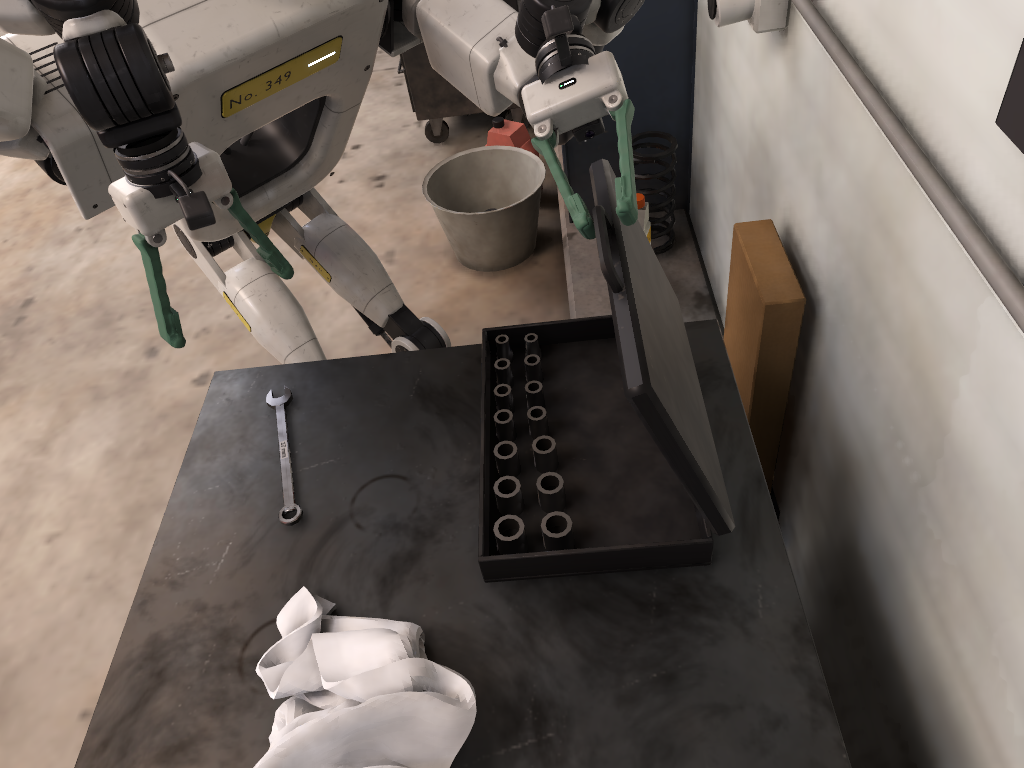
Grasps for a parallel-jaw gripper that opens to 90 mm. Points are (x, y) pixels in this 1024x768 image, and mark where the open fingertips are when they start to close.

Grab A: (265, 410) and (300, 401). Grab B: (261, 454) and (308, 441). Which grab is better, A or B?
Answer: B

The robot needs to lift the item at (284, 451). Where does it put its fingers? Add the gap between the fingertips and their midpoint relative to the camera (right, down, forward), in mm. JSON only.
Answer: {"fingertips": [[266, 455], [303, 445]], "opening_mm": 48, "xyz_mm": [-292, 85, 1006]}

